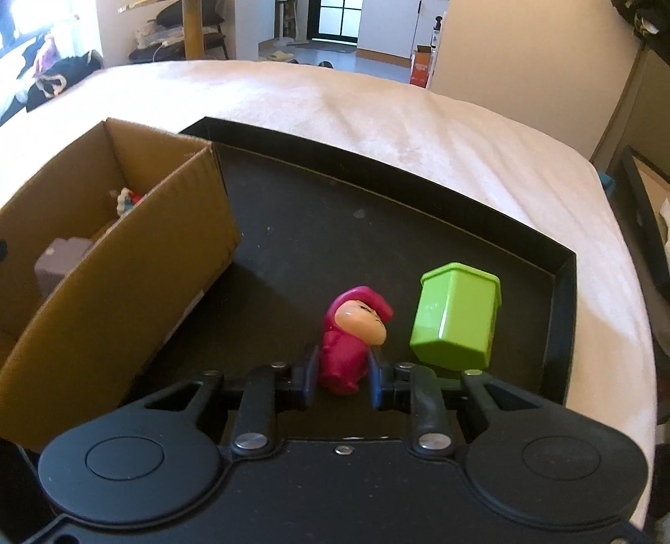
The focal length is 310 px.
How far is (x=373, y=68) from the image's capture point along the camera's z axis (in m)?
2.009

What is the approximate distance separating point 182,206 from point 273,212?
117mm

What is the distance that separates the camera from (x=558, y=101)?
1.021 meters

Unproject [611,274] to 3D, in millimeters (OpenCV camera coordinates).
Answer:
(303, -2, 256)

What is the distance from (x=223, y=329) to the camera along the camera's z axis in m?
0.192

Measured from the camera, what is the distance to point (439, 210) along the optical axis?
25.7cm

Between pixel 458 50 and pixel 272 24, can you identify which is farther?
pixel 272 24

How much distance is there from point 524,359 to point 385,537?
0.665 feet

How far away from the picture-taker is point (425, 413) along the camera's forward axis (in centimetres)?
6.7

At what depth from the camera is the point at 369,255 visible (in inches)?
9.24

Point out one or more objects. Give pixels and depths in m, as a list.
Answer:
- black tray (314, 234): 0.244 m
- lime green cube-shaped container (454, 314): 0.162 m
- pink hooded figurine (350, 335): 0.133 m
- open cardboard box (126, 285): 0.124 m

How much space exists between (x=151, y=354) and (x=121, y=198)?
144 mm

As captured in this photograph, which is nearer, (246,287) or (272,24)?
(246,287)

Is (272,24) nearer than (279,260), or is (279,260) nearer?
(279,260)

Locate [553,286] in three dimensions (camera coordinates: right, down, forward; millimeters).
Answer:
(184, 9, 229)

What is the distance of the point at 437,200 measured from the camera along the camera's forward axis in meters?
0.251

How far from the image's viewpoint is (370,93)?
1.559 feet

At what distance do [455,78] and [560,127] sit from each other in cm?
57.2
